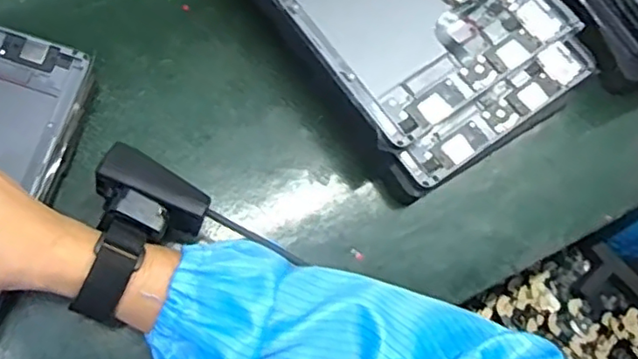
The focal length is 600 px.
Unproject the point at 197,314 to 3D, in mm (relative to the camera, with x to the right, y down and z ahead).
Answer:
(-67, 74, 331)

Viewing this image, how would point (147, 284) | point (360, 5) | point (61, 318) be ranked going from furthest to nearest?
point (360, 5)
point (61, 318)
point (147, 284)

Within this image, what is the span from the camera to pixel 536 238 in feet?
1.541

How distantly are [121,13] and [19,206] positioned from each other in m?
0.195

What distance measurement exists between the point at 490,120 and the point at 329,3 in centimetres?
14.3

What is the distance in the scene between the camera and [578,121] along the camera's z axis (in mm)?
502

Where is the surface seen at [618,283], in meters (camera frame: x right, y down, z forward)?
(0.358, 0.124, 0.841)

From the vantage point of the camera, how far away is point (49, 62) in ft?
1.295

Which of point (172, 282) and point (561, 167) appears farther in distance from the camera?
point (561, 167)

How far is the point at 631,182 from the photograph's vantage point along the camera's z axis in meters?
0.495

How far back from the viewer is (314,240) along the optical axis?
43.4cm

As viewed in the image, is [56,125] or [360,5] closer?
[56,125]

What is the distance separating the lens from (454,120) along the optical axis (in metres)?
0.451

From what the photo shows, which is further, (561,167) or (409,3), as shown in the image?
(561,167)

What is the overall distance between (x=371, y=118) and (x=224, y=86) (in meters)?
0.115

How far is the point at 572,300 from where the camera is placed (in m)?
0.824

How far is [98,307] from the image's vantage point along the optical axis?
330 mm

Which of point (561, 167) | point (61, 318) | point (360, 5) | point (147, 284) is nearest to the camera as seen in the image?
point (147, 284)

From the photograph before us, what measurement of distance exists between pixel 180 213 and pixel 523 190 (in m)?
0.258

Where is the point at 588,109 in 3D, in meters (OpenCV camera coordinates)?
(0.202, -0.056, 0.508)

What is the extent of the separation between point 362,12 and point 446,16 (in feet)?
0.195

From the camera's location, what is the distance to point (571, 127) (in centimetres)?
49.8

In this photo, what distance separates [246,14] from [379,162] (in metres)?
0.152
